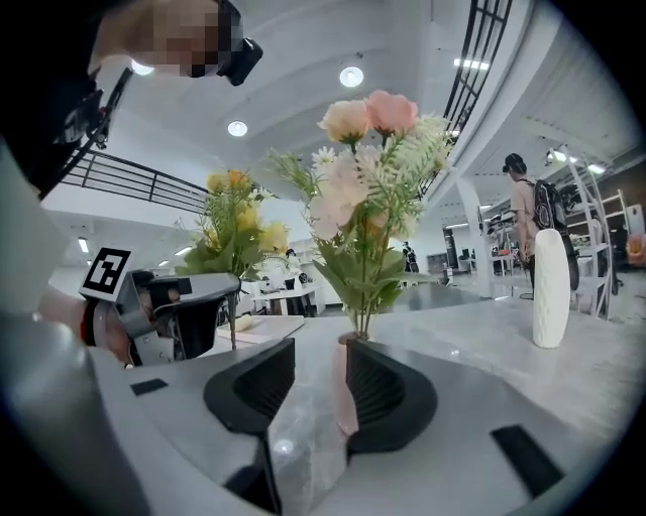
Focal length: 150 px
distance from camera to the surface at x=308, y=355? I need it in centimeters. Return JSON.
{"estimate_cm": 37.8}
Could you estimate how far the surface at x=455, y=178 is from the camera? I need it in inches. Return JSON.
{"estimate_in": 85.3}
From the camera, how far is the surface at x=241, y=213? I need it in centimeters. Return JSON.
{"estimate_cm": 20.1}
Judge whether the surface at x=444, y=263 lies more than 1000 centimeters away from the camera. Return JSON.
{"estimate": false}
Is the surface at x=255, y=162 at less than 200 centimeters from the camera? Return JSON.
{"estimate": false}
